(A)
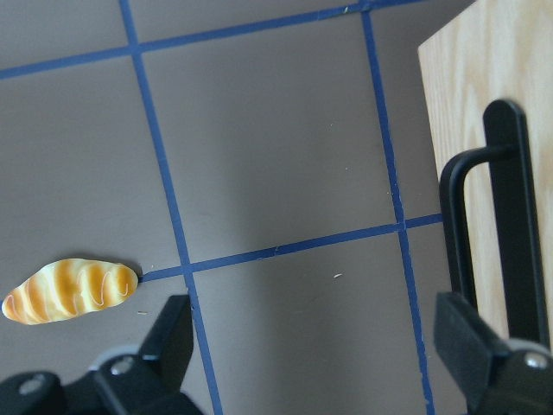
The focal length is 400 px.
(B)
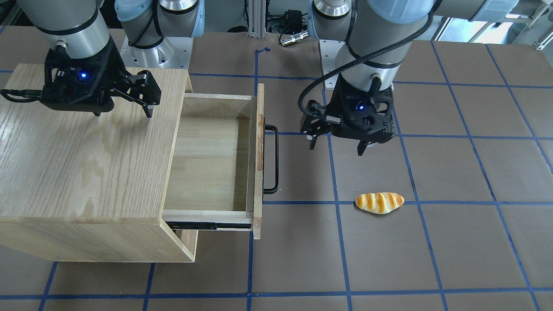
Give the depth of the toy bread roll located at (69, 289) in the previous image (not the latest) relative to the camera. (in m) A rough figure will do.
0.40 metres

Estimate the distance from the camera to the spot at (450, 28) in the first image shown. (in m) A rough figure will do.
0.29 metres

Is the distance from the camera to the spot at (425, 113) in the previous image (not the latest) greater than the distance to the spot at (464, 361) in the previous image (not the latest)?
yes

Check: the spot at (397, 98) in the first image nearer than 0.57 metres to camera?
yes

